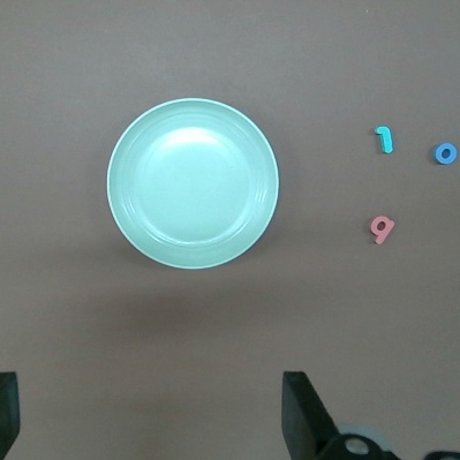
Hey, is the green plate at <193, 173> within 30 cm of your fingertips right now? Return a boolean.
false
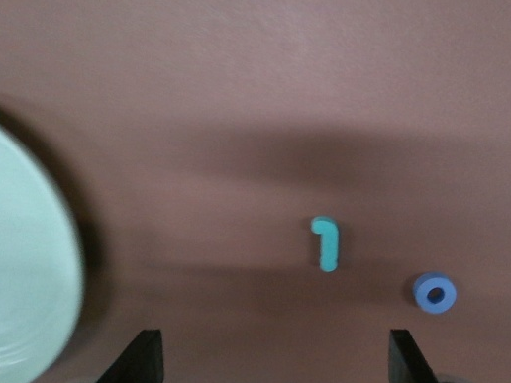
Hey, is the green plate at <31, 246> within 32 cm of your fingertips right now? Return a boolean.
true
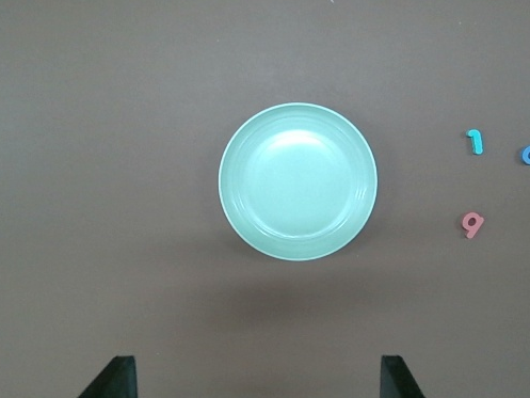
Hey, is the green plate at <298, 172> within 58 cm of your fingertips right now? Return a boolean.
true
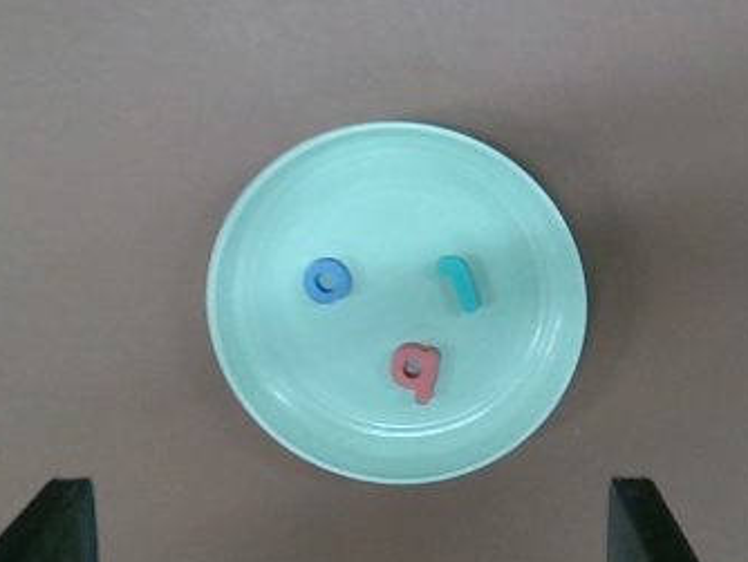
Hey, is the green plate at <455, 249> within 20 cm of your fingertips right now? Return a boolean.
false
